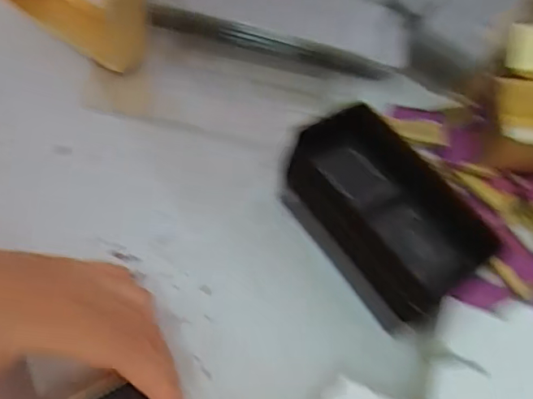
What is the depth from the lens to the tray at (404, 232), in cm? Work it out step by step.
Opposite edges: (299, 133), (450, 290)
Actual span parallel to the image plane ≈ 11.7 cm
Span in pixels = √((450 - 299)² + (290 - 133)²) = 218 px
Focal length ≈ 520 px
Depth = focal length × actual span / span in pixels = 520 × 11.7 / 218 = 27.9 cm
